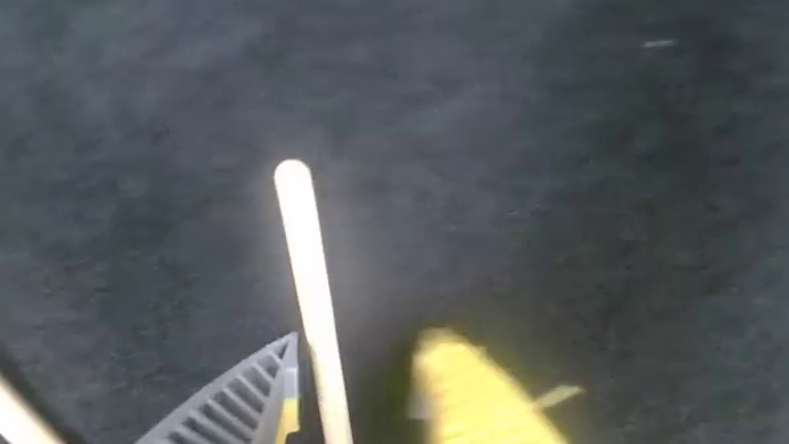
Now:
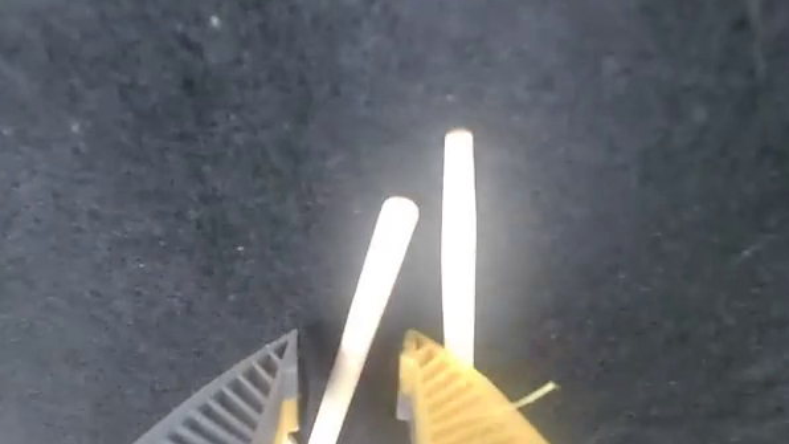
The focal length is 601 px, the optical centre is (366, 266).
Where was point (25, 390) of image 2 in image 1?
out of view
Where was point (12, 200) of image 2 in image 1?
out of view
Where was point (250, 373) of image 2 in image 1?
on the gripper
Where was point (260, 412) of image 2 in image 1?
on the gripper
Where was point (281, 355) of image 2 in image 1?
on the gripper
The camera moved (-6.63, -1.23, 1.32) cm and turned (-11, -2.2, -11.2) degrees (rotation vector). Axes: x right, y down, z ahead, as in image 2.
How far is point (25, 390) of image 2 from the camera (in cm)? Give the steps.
Same point in image 1: out of view, so can't triangulate
Depth ≈ 14.5 cm
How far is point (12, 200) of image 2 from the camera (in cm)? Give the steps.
Same point in image 1: out of view, so can't triangulate
Depth ≈ 10.8 cm
